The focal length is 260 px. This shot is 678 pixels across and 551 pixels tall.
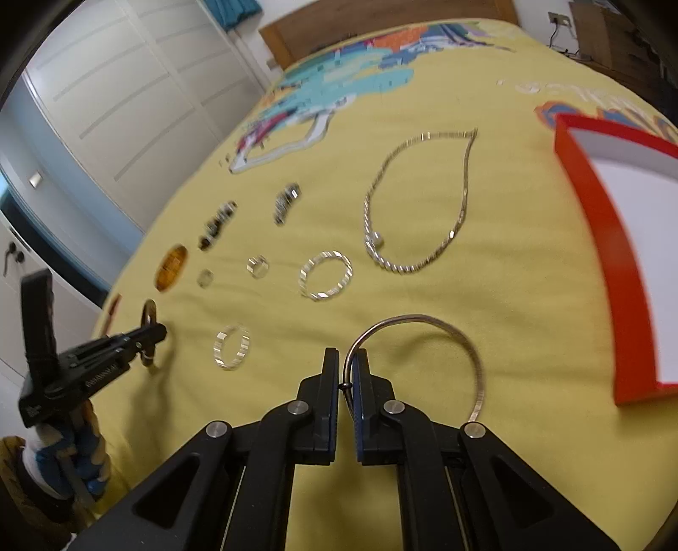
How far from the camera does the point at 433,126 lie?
0.22 m

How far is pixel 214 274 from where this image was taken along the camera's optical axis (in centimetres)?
25.5

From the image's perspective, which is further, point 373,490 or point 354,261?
point 354,261

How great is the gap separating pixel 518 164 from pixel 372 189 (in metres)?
0.12

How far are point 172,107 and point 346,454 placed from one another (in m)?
1.56

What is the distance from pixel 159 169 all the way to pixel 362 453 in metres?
1.36

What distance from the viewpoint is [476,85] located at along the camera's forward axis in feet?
0.88

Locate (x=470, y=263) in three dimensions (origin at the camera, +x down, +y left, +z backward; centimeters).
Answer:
(-1.5, -7.1, -13.6)

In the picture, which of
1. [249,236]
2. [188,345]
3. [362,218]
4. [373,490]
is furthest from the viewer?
[249,236]

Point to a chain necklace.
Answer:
(423,203)

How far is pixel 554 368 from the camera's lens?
89 mm

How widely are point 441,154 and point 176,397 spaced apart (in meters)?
0.32

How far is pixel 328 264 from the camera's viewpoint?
0.19 meters

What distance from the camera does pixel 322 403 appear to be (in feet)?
0.27

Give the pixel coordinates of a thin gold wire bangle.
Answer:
(440, 326)

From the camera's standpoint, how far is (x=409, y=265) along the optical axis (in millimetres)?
155

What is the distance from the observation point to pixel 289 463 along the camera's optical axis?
0.198ft

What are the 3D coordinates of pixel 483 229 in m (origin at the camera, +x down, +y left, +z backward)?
(-0.037, -0.085, -0.142)

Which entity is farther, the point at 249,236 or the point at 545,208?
the point at 249,236
